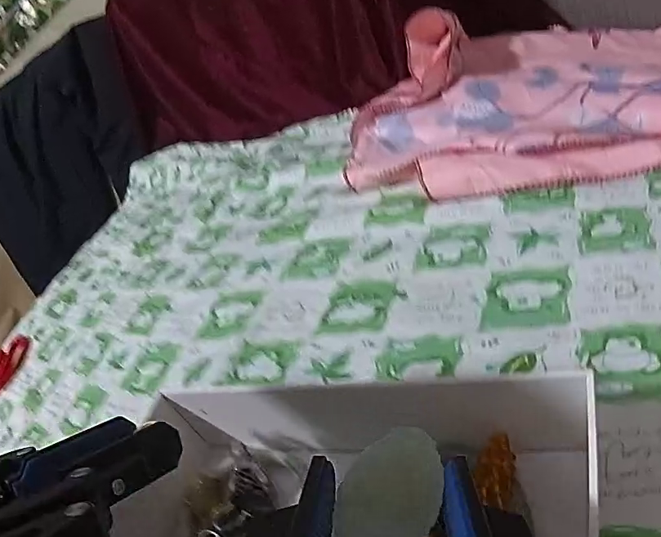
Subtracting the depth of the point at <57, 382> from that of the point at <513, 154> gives -5.5 cm.
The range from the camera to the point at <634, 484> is 13.9 cm.
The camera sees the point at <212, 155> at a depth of 62.8 cm.
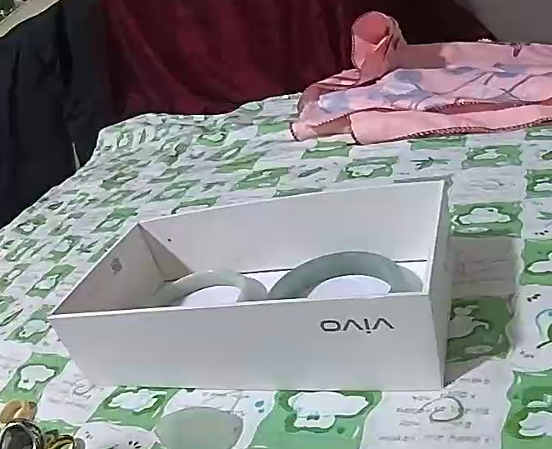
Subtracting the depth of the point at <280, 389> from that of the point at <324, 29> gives 41.8 cm.
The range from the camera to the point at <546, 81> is 41.6 cm.
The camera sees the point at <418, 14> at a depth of 71.0 cm.
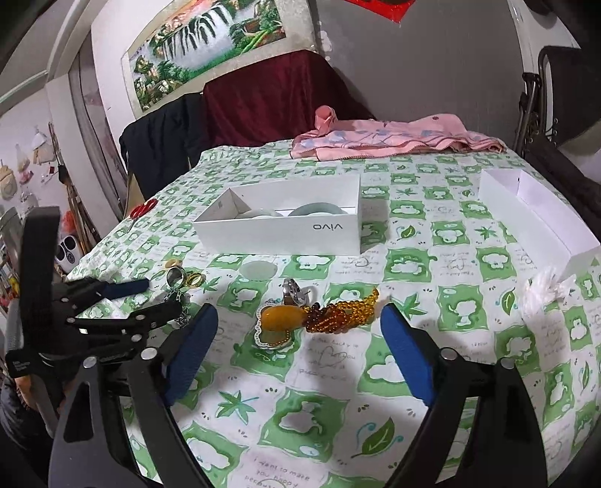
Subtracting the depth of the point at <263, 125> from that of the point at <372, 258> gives -45.2 cm.
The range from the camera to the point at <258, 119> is 65.4 cm.
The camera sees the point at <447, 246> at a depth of 19.3 cm.
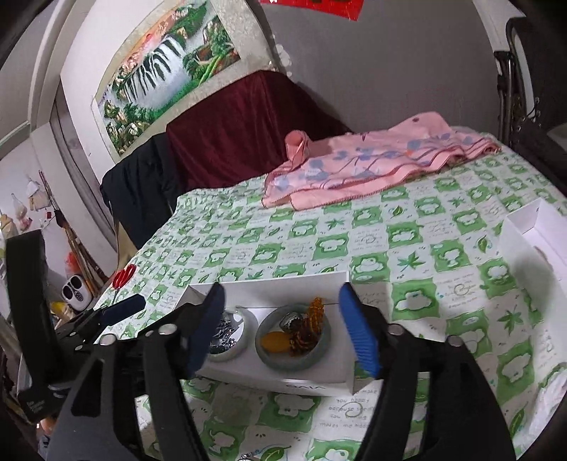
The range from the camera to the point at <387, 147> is 42.8 cm.
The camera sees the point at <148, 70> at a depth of 62.1 cm.
